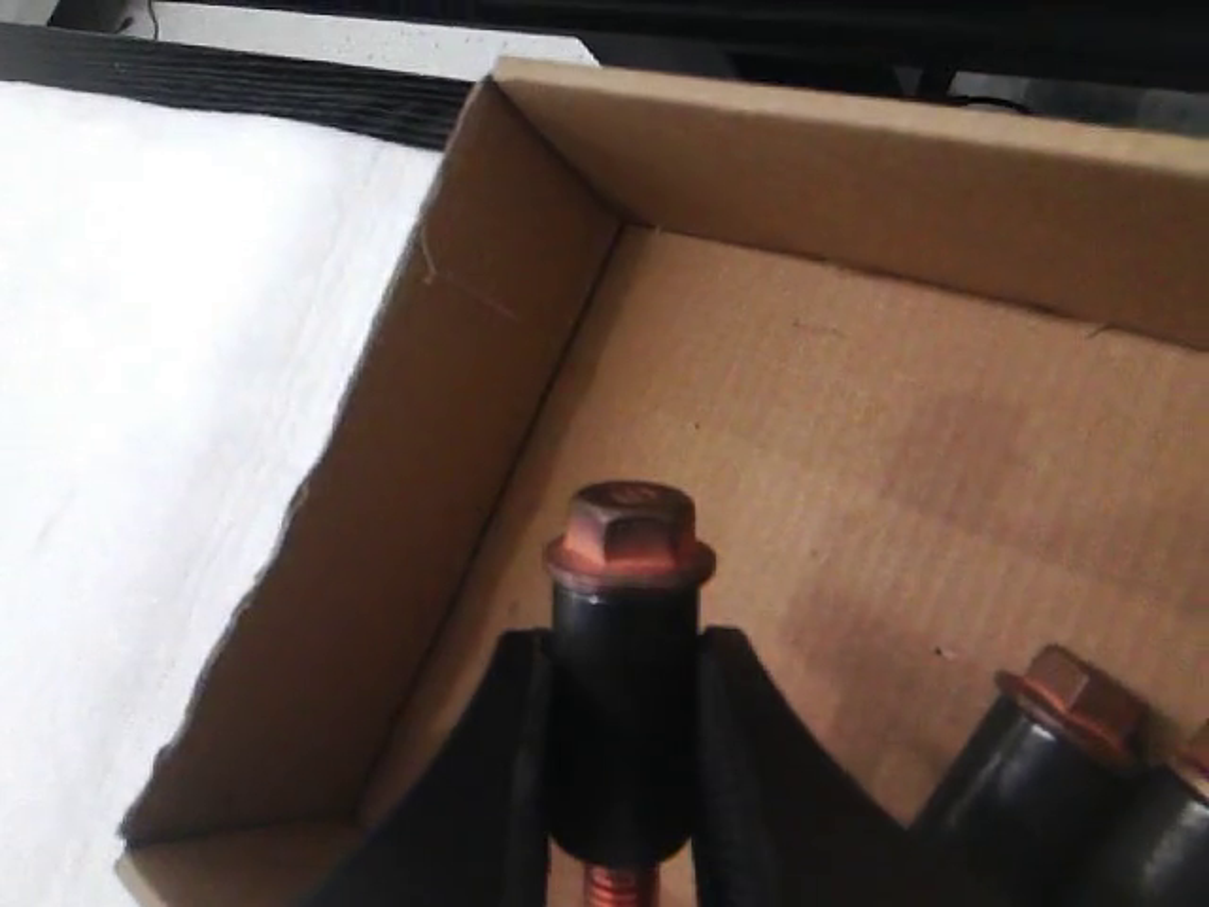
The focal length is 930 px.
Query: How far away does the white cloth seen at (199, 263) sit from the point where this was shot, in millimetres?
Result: about 278 mm
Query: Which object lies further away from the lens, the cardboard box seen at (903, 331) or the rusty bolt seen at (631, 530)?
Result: the cardboard box
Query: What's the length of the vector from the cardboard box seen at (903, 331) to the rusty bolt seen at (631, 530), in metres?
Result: about 0.083 m
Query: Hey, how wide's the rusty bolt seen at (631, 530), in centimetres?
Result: about 1.6 cm
